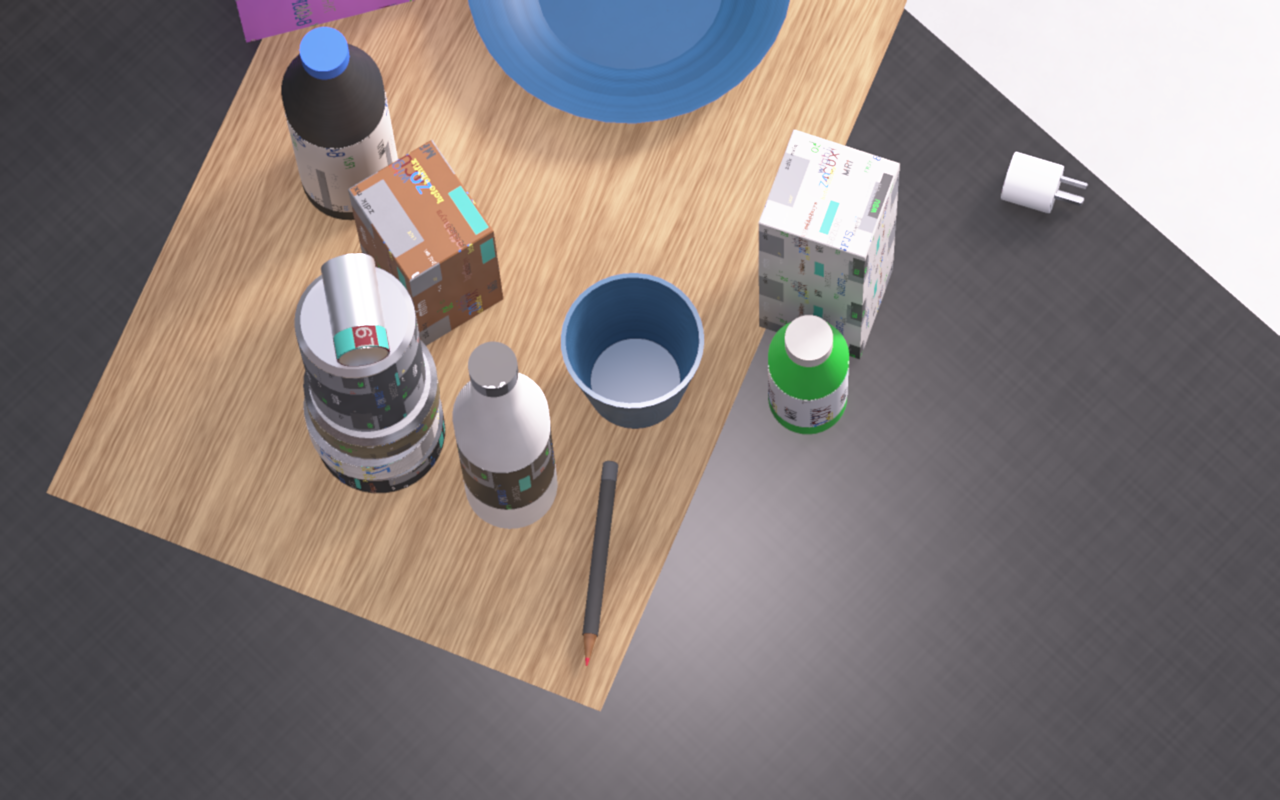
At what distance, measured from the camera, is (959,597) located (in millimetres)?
3182

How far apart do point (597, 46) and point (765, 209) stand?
0.286m

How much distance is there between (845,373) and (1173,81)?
3.844 feet

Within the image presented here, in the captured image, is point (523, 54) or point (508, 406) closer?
point (508, 406)

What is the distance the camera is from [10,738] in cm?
316.6

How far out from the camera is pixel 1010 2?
4278 millimetres

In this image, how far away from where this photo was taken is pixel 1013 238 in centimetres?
326.2

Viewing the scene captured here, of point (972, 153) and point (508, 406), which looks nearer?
point (508, 406)

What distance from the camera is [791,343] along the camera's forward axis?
312.1 centimetres

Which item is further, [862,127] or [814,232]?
[862,127]

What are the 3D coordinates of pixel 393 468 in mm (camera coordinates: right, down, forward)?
(-157, 44, 3163)

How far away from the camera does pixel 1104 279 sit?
3251mm

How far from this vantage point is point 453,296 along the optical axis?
3.197m

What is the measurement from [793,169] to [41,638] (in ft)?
1.886

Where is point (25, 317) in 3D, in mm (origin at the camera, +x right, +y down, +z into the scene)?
(-404, -54, 3261)

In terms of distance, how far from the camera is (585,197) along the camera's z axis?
10.758 ft

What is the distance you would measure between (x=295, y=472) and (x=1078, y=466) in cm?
50.8

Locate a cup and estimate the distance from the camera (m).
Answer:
[632, 347], 3.239 m
